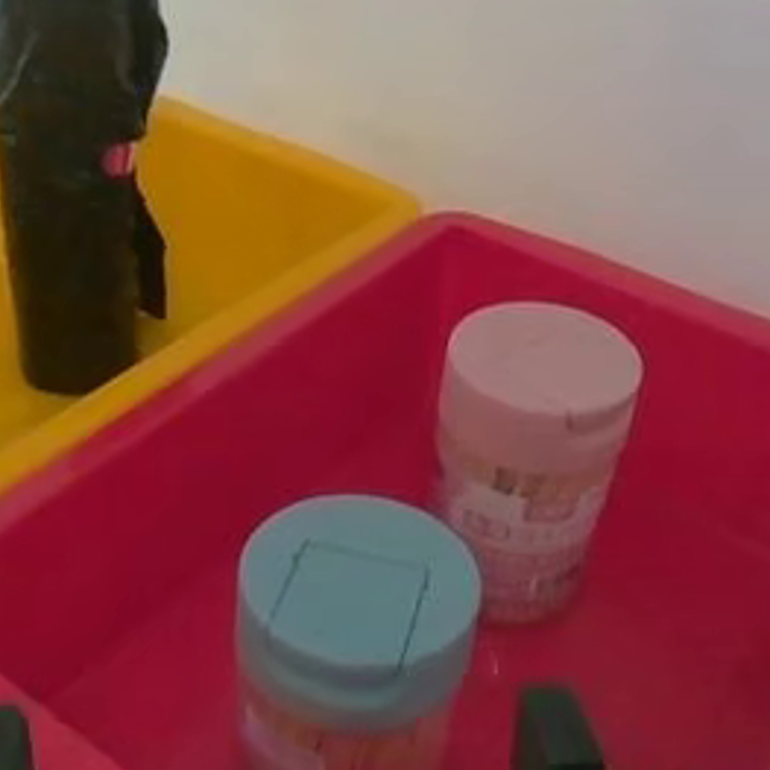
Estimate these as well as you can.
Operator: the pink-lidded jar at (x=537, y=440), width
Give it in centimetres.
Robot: 4.6 centimetres, roughly.
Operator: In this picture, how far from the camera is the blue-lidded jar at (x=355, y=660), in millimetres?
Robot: I'd estimate 216 millimetres.
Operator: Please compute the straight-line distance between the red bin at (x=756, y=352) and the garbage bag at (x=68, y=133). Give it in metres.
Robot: 0.209 metres or so.
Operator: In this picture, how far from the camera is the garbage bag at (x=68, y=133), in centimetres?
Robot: The garbage bag at (x=68, y=133) sits about 34.1 centimetres away.
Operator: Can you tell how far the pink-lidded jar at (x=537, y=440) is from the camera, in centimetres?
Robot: About 28.3 centimetres from the camera.
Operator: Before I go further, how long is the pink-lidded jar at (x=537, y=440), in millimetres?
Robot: I make the pink-lidded jar at (x=537, y=440) about 78 millimetres.
